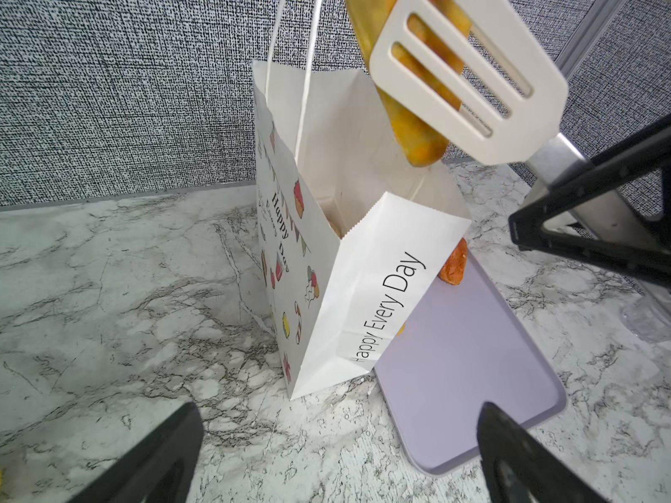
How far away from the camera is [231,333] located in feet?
1.244

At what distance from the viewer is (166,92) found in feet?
1.436

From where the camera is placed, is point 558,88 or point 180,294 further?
point 180,294

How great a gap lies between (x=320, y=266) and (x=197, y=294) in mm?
298

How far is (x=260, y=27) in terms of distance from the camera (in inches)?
16.74

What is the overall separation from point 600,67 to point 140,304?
988 millimetres

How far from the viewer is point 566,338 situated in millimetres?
470

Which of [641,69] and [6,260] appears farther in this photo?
[641,69]

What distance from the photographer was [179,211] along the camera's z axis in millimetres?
488

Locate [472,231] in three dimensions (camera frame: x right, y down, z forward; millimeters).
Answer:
(287, -38, 589)

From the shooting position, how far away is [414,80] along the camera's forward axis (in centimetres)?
13.2

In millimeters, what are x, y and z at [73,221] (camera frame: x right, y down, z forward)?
(-407, -42, 439)

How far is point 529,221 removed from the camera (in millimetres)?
139

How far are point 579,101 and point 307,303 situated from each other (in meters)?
0.834

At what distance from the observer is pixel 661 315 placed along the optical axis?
460 millimetres

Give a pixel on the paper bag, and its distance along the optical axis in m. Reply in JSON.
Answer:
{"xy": [357, 283], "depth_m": 0.199}

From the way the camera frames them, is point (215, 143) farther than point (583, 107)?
No

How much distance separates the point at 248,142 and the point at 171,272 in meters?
0.268
